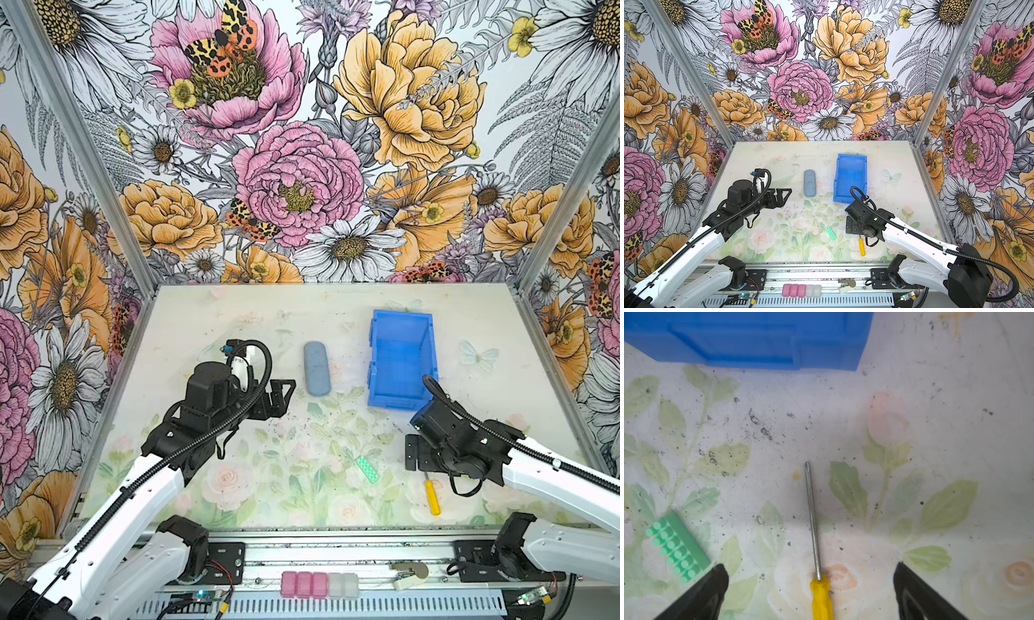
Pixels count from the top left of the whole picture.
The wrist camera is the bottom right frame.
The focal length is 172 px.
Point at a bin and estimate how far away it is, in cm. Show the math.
Position in the image: (754, 338)
Edge pixels: (624, 341), (866, 341)
Apparent size = 866 - 624 = 242 px
Physical size ≈ 14.8 cm
Distance from the camera = focal length × physical size / apparent size = 172 × 14.8 / 242 = 10.5 cm
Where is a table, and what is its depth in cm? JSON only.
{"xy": [967, 418], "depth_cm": 13.8}
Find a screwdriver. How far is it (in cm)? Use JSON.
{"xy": [815, 538], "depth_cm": 15.4}
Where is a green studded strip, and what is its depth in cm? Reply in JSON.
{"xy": [677, 546], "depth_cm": 15.3}
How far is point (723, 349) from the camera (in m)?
0.116
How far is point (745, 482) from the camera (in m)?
0.157
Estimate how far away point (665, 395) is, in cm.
15.8
